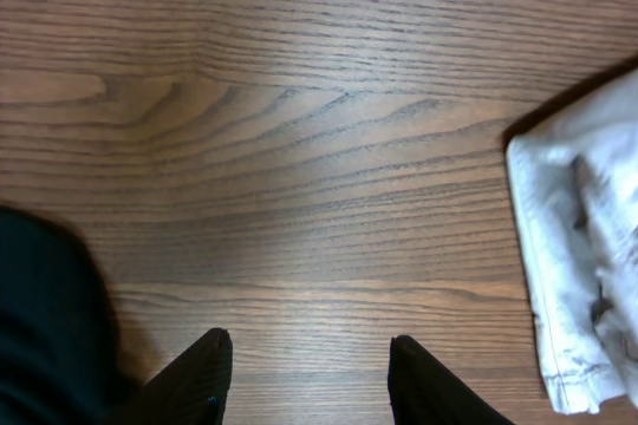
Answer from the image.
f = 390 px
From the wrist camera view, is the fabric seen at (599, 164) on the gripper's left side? No.
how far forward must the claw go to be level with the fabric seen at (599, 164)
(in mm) 143 mm.
